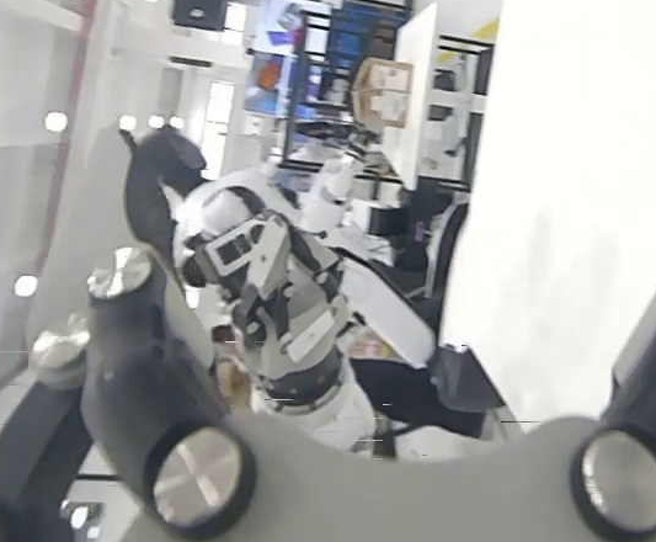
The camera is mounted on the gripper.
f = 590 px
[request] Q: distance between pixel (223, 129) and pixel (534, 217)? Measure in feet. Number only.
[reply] 19.2
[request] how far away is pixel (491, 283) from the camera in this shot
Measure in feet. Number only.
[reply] 2.0
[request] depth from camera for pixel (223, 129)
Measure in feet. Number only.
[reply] 19.8
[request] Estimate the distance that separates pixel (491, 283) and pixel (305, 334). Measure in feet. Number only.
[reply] 0.9
